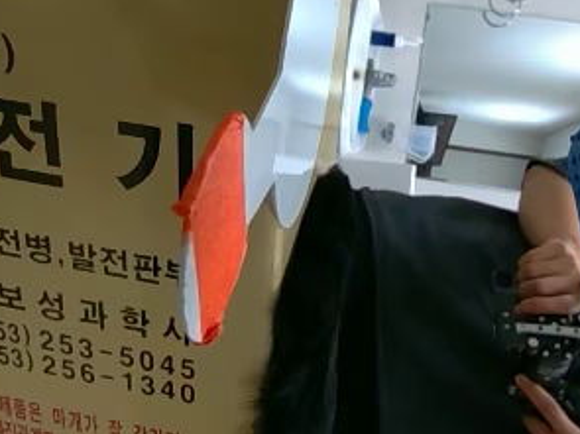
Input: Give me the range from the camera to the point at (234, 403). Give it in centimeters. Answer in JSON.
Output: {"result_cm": 18.6}
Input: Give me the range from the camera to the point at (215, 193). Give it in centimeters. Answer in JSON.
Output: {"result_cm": 9.3}
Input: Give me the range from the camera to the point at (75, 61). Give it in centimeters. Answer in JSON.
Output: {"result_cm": 14.6}
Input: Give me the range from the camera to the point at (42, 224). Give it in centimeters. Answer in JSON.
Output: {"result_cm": 17.1}
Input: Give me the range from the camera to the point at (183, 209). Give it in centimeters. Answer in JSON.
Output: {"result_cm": 8.6}
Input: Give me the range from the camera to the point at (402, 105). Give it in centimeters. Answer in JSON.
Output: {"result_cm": 258.0}
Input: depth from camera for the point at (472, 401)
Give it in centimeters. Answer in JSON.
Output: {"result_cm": 101.0}
